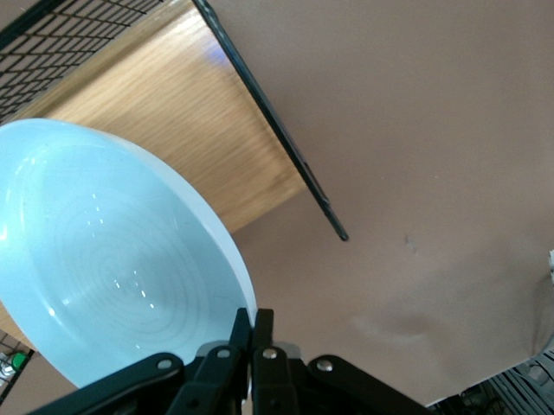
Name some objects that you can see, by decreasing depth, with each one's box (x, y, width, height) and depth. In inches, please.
green bottle cap: [10, 352, 18, 18]; 19.5 in
black wire mesh basket: [0, 0, 163, 124]; 12.7 in
wooden shelf: [13, 0, 293, 233]; 8.4 in

